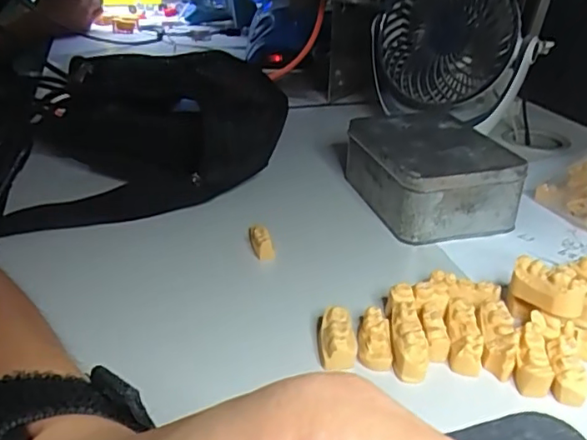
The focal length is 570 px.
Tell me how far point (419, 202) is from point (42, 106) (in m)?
0.33

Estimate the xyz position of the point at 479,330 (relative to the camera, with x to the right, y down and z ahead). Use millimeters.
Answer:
(98, 58, 299)

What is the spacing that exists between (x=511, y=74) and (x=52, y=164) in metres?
0.41

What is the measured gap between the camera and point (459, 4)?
52.2 cm

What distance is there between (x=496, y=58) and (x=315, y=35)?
242mm

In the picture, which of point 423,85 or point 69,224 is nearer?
point 69,224

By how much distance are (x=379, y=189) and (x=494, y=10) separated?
219 millimetres

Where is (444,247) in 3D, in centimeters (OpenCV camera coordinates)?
(10.5, 1.9, 39.5)

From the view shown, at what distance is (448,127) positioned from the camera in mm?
450

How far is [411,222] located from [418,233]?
0.01 meters

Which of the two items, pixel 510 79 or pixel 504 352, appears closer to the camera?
pixel 504 352

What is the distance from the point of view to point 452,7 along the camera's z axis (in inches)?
20.66

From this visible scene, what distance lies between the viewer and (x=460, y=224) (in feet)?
1.28

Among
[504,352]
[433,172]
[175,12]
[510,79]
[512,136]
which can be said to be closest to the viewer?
[504,352]

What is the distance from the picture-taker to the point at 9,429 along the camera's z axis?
13.4cm

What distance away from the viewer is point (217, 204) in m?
0.44

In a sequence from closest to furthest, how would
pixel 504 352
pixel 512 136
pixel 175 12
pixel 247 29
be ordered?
1. pixel 504 352
2. pixel 512 136
3. pixel 247 29
4. pixel 175 12

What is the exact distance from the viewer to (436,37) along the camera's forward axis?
21.16 inches

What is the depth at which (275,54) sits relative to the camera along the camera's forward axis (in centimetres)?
74.2

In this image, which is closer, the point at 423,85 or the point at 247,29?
the point at 423,85

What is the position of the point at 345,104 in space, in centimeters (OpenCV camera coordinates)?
(6.0, -13.2, 65.1)

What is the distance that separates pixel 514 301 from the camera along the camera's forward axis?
1.050ft

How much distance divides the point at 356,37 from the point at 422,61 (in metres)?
0.14
